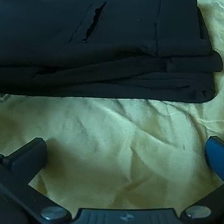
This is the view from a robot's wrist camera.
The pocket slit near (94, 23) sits 222 mm from the camera.
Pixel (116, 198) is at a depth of 127 mm.
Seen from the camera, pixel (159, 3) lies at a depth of 236 mm.
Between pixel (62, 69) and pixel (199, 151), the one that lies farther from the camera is pixel (62, 69).
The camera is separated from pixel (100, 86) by 182 mm.
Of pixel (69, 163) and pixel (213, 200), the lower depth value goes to pixel (213, 200).
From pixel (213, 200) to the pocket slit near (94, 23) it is 199 mm.
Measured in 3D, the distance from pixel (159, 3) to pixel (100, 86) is 123 mm.
